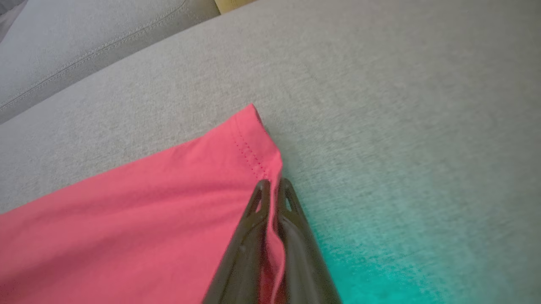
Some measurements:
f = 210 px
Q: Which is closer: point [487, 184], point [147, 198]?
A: Point [487, 184].
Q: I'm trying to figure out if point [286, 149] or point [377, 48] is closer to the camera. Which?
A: Point [286, 149].
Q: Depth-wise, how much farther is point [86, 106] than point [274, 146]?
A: 76 millimetres.
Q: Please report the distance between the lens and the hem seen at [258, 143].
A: 112 millimetres.
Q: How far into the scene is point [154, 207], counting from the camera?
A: 112 millimetres.
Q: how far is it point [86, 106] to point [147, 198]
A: 146 millimetres.
